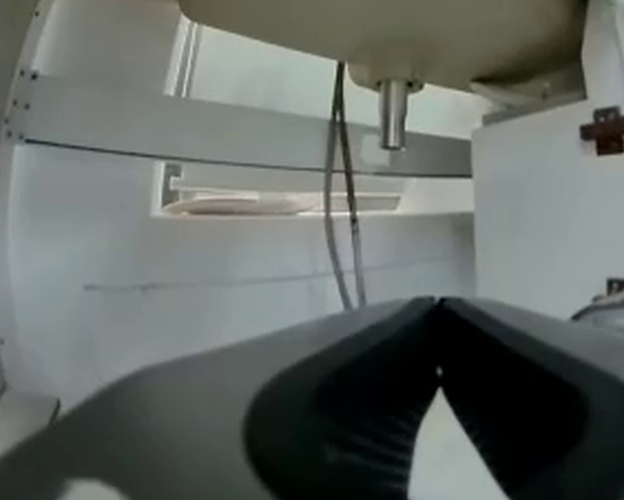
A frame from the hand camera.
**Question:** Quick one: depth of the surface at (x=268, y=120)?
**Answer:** 19.1 in

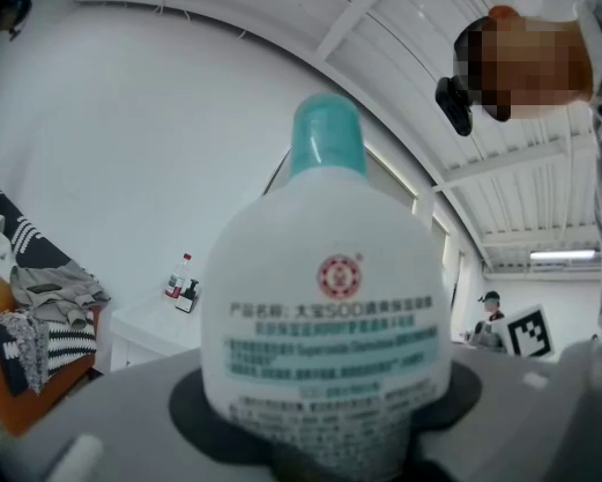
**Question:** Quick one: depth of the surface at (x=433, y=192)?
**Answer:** 72.1 in

